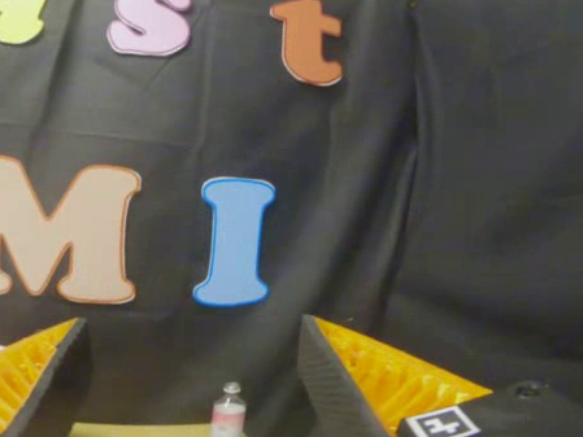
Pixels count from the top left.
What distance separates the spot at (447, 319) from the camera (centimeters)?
87.6 cm
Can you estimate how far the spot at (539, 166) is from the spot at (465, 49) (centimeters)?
37.4 cm
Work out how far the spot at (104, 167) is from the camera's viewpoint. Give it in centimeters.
75.2 cm
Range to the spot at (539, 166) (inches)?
28.7 in
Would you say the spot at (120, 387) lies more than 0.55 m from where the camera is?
yes
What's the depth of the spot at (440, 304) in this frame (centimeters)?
89.7 cm
